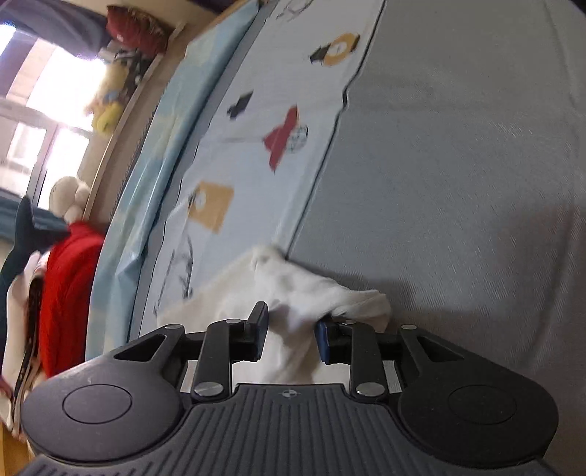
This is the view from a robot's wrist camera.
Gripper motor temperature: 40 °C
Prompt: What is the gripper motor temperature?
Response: 40 °C

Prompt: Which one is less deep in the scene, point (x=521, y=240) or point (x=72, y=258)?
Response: point (x=521, y=240)

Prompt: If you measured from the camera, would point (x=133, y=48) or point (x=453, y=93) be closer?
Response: point (x=453, y=93)

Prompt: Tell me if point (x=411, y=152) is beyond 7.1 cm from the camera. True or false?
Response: true

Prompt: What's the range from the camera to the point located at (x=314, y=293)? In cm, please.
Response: 14.8

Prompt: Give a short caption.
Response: Gripper at a bunched white printed cloth

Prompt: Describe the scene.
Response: A black two-sided gripper is positioned at a bunched part of a white cloth with colourful printed shapes. The cloth lies on a wide grey surface. Bright light, a red item and other blurred clutter are visible on the left.

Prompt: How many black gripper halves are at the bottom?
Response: Two

